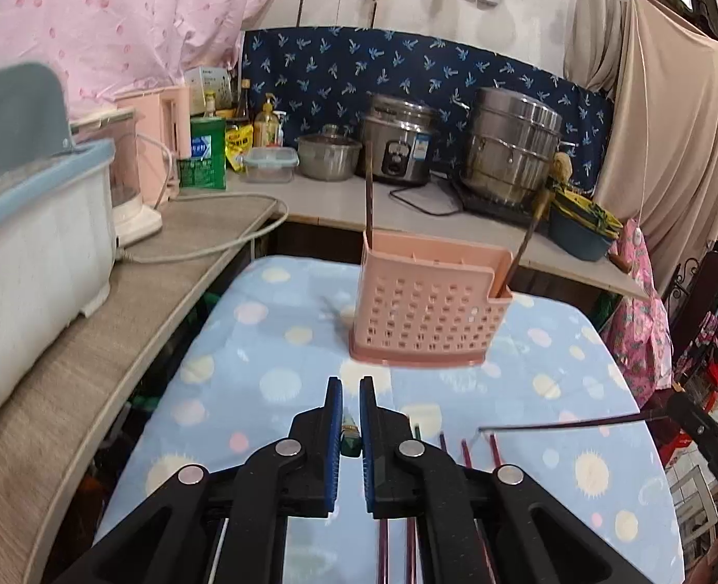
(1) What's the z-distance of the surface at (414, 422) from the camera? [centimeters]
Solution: about 31.8 cm
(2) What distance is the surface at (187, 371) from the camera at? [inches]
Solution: about 12.9 in
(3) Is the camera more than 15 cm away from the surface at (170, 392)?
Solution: yes
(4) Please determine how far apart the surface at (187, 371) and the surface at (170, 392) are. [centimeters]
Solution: about 3.6 cm
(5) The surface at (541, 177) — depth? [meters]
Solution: about 0.763 m
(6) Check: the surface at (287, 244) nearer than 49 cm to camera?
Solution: no
